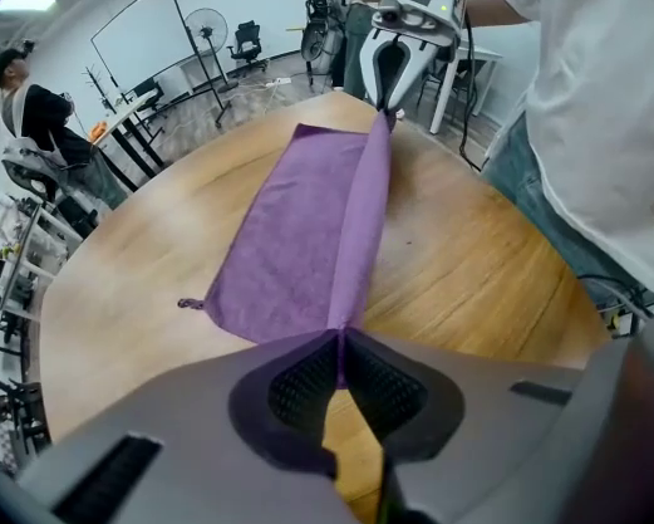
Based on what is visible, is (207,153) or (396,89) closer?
(396,89)

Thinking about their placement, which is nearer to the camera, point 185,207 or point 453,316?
point 453,316

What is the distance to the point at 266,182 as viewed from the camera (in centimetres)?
22.7

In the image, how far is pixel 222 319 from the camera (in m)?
0.167

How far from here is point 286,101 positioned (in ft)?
5.726

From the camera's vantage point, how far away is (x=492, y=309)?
0.140 metres

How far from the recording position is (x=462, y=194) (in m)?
0.188

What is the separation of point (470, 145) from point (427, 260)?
1.891m

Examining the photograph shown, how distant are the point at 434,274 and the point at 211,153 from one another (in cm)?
38.5

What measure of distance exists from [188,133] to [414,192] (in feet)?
9.446

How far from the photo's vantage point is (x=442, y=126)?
52.82 inches

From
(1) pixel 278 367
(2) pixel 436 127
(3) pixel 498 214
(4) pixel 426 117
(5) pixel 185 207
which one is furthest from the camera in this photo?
(4) pixel 426 117

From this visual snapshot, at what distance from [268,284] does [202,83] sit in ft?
15.292

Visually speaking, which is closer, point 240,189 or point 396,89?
point 396,89

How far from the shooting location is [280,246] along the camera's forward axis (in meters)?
0.188

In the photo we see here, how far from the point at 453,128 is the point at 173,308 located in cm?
222.6

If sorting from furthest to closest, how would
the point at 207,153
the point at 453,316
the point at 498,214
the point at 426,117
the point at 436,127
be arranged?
1. the point at 426,117
2. the point at 436,127
3. the point at 207,153
4. the point at 498,214
5. the point at 453,316

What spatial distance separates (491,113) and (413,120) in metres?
1.044

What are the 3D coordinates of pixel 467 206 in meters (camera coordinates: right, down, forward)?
(0.164, -0.061, 0.181)

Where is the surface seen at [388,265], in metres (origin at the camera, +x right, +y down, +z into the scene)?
(0.056, 0.004, 0.169)

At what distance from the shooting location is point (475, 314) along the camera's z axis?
0.141 metres

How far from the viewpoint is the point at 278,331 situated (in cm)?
15.9

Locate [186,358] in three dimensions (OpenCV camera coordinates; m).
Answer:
(-0.138, 0.098, 0.157)
